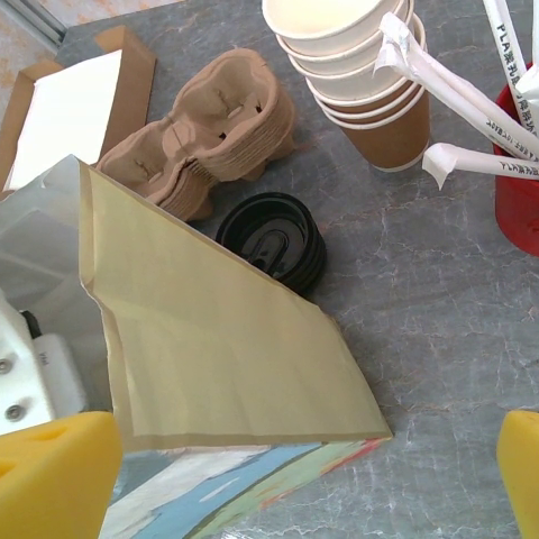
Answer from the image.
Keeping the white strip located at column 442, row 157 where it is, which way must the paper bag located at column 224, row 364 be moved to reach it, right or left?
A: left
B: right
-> B
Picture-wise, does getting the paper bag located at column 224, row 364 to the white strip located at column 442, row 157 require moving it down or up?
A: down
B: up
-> B
